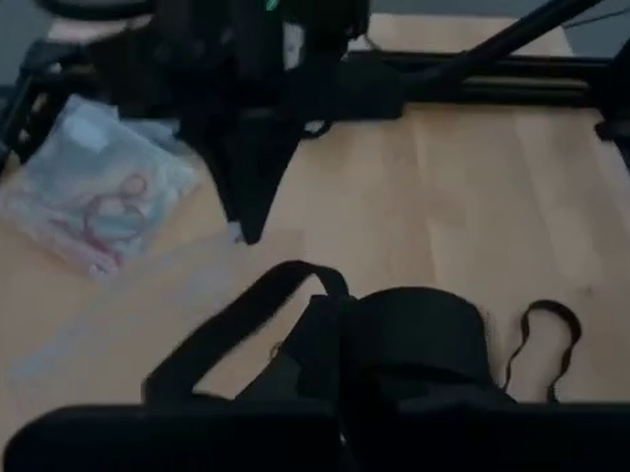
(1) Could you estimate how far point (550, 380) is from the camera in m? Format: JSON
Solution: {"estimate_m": 0.374}
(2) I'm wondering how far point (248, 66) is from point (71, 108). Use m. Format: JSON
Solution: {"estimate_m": 0.349}
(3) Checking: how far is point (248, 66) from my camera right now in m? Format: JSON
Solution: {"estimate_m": 0.220}
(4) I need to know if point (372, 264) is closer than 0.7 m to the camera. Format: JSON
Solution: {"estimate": true}
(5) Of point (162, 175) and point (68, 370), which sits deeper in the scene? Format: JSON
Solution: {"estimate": "point (162, 175)"}
